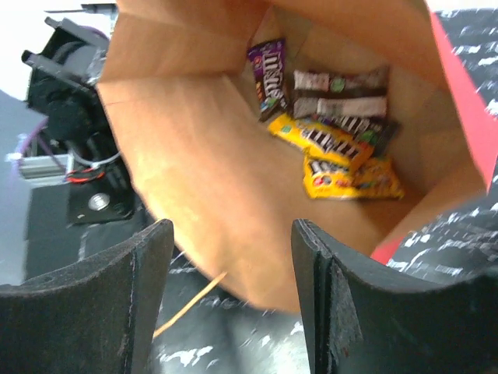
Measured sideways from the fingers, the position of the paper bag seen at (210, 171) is 0.03 metres left.
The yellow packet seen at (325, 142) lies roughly 0.26 metres from the fingertips.
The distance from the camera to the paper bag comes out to 0.32 metres.
